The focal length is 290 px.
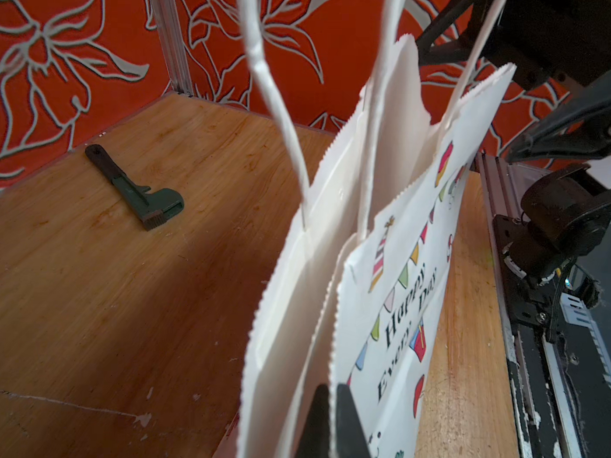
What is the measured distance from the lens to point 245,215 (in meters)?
0.458

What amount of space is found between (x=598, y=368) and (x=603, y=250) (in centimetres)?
23.4

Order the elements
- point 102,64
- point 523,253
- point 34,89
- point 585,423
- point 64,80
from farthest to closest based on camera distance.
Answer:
1. point 102,64
2. point 64,80
3. point 34,89
4. point 523,253
5. point 585,423

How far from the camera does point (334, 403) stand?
7.2cm

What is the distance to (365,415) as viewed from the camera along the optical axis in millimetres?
118

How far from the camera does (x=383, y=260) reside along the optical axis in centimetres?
10.6

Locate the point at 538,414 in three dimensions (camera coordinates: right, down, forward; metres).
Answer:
(0.243, 0.182, 0.283)

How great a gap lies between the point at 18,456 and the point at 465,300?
0.466 m

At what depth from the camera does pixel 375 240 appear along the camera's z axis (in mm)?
97

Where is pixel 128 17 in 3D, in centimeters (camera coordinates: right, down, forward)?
(-34.3, -38.9, 61.8)

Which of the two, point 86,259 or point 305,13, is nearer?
point 86,259

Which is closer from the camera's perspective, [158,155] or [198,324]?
[198,324]

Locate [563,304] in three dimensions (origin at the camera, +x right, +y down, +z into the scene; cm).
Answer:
(35.6, 9.8, 37.3)

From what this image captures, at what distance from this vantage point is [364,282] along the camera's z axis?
9.7cm

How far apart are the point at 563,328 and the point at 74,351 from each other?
0.563 metres

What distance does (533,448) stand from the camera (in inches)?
10.38

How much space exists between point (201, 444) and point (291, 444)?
0.754ft

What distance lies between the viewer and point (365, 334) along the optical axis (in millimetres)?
103

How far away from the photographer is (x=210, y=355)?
1.034 feet

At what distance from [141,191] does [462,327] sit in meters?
0.475

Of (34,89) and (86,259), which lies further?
(34,89)

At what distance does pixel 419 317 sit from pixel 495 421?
8.76 inches

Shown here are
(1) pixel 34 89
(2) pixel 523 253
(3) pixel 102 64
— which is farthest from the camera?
(3) pixel 102 64
